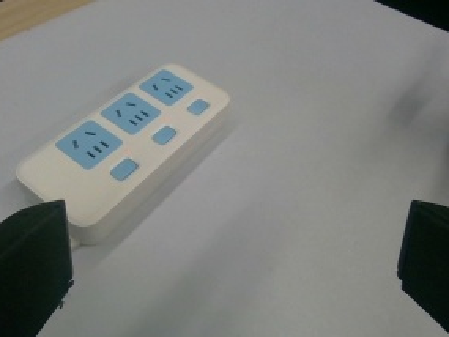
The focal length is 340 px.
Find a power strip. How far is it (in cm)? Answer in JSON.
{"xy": [100, 169], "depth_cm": 23.0}
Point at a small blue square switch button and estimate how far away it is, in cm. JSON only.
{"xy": [125, 169], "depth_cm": 23.3}
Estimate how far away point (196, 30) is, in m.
0.387
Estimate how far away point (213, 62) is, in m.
0.360
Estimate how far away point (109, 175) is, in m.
0.229
